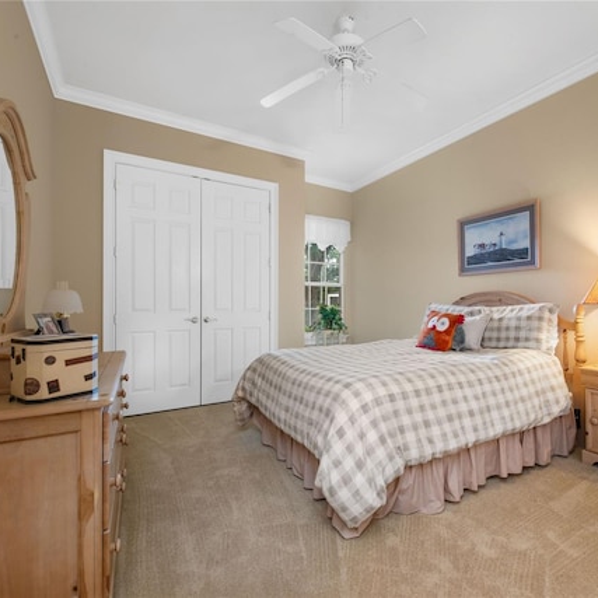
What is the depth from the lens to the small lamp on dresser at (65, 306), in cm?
222.9
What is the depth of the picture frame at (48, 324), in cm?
172.9
